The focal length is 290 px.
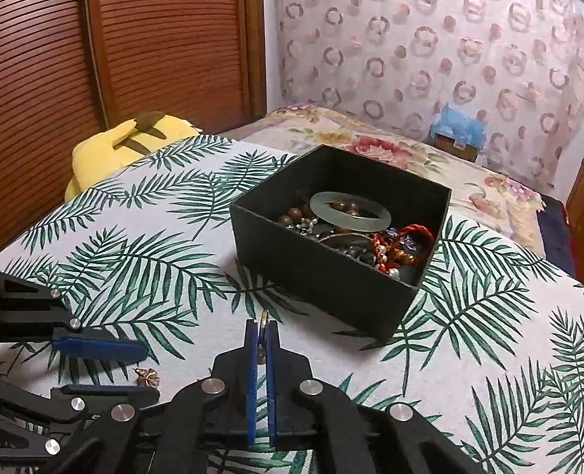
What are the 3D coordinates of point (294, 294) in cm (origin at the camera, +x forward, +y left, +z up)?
(19.8, -0.2, -4.0)

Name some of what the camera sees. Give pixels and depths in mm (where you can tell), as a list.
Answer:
- yellow plush toy [123, 140]: 597 mm
- gold ring [264, 317]
- pale green bangle [349, 212]
- black box [338, 289]: 167 mm

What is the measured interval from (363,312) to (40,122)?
0.916 meters

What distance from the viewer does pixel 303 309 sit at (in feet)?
0.627

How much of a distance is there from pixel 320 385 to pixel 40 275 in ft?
0.936

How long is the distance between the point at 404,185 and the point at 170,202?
0.235m

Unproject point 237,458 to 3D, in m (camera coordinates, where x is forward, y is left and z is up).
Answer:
(0.114, 0.025, -0.114)

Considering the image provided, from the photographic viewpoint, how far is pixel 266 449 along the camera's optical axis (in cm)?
12.0

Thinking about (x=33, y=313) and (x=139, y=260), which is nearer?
(x=33, y=313)

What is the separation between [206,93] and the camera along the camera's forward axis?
104.8 cm

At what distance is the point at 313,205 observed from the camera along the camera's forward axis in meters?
0.236

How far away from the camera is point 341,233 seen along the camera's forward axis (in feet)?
0.713

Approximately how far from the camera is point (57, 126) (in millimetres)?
590

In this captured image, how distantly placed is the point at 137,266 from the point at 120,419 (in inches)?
7.35

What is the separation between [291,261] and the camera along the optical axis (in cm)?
17.8

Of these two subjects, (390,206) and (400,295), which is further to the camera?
(390,206)

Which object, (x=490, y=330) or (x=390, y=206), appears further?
(x=390, y=206)

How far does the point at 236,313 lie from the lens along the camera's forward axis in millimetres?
187
